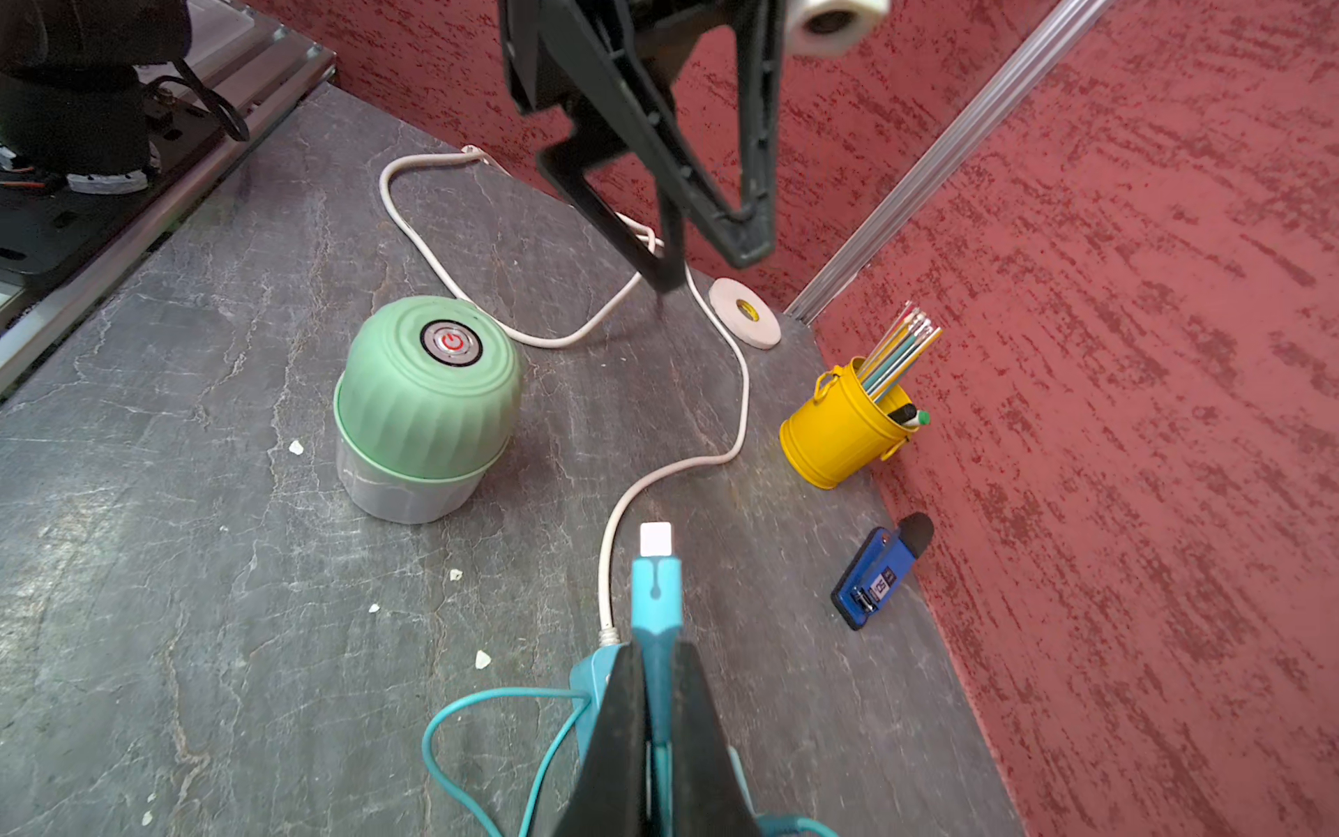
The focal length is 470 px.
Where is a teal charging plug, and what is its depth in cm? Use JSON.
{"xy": [657, 582], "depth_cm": 9.8}
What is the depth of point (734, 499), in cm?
45.2
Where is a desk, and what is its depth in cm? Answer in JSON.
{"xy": [182, 582], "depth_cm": 21.8}
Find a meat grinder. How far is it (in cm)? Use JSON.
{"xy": [428, 390], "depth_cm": 21.6}
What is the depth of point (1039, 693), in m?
0.439
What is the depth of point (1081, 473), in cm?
45.2
